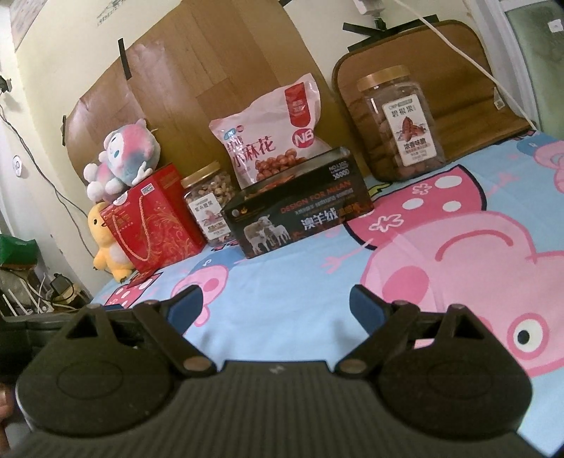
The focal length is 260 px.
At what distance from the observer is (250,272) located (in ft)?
1.138

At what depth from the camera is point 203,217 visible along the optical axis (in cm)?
49.9

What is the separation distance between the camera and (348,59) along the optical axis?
16.52 inches

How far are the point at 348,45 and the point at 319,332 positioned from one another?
0.505 metres

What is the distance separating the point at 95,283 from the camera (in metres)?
0.736

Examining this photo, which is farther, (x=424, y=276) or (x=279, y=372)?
(x=424, y=276)

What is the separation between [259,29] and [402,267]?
50.7 cm

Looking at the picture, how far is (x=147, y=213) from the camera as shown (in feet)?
1.667

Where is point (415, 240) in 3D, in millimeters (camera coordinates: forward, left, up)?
(234, -139, -14)

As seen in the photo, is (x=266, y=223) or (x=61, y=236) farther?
(x=61, y=236)

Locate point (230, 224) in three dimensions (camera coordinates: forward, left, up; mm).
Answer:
(370, 62, 2)

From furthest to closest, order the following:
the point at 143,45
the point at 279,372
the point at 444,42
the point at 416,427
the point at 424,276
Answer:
the point at 143,45 → the point at 444,42 → the point at 424,276 → the point at 279,372 → the point at 416,427

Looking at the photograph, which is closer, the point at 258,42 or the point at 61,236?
the point at 258,42

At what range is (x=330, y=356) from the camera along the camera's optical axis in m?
0.171

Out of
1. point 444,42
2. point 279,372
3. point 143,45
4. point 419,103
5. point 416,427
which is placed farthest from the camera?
point 143,45

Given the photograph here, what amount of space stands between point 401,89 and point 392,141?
0.080 metres

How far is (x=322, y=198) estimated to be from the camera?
1.107ft

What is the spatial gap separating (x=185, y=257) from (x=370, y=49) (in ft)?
1.889

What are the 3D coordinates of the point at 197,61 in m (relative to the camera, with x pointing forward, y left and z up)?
(0.473, 0.167, 0.358)

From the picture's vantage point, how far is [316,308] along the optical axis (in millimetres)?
225

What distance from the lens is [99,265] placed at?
0.602 meters

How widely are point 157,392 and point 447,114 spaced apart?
0.585 metres

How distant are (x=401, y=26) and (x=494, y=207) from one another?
0.416 meters
